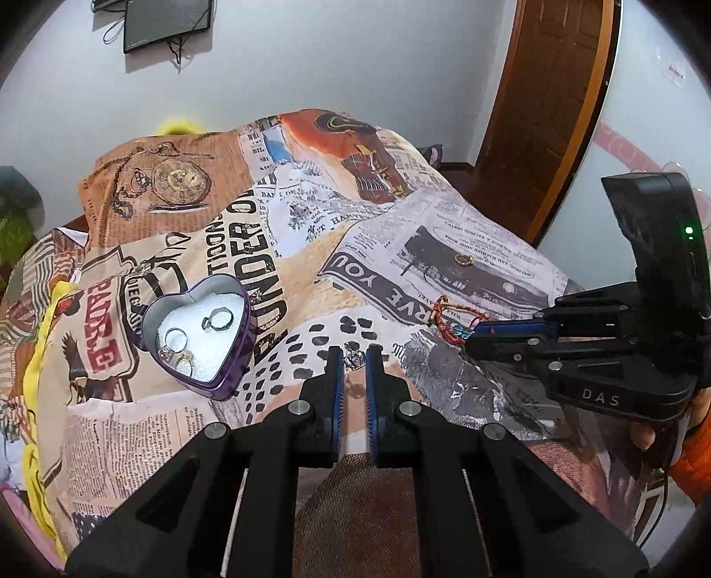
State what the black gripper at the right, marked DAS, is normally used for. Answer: Grasping and picking up objects
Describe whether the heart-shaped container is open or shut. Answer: The heart-shaped container is open.
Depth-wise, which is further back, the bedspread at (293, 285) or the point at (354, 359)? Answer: The bedspread.
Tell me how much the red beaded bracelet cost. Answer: The photo can't show what the bracelet cost, so I can't tell.
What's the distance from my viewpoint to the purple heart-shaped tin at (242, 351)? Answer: Around 19.4 cm.
